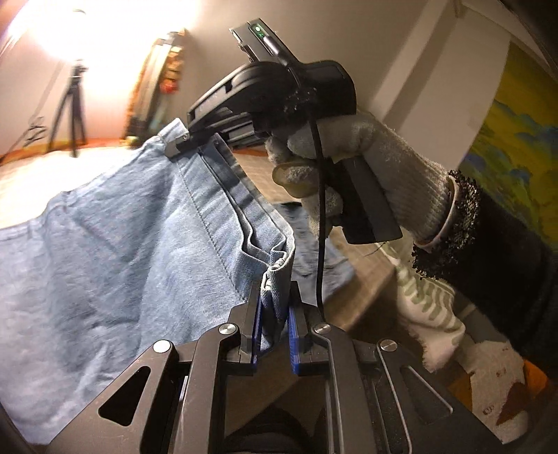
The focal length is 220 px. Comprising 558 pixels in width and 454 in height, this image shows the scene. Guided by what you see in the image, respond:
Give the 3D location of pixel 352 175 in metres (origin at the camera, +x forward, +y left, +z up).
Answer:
(0.127, -0.047, 0.036)

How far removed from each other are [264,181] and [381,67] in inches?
49.60

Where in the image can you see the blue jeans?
[115, 244]

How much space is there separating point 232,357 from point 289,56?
0.524ft

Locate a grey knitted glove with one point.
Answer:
(410, 179)

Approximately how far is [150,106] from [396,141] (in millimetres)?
598

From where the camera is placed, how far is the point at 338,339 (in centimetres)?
6.9

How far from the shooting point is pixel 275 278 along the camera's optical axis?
9.5cm

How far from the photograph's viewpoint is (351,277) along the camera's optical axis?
402 mm

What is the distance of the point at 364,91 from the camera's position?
1026 mm

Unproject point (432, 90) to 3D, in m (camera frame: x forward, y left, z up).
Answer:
(1.016, -1.140, 1.045)

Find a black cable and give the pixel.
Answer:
(321,227)

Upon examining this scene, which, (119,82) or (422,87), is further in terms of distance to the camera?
(422,87)

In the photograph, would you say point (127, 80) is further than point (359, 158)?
Yes

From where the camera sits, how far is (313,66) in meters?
0.101

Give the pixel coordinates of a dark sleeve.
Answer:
(505, 251)

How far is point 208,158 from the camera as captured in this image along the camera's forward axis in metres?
0.188

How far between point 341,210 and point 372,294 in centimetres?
34.6

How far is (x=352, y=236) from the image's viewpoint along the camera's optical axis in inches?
5.49

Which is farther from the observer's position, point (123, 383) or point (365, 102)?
point (365, 102)

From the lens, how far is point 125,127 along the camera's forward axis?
16.45 inches
